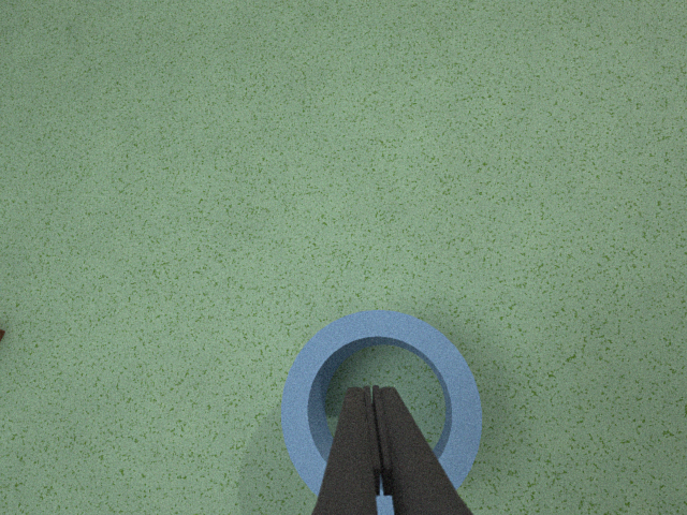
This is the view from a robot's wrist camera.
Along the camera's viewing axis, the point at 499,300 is 27.9 cm out.
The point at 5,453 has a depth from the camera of 30.2 cm.
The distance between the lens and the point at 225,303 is 30.9 cm.
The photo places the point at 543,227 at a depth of 28.8 cm.
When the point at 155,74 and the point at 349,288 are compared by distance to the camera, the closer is the point at 349,288.
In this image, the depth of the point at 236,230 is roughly 32.4 cm.
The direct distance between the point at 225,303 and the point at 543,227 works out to 22.5 cm.
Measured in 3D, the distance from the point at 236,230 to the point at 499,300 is 19.3 cm.
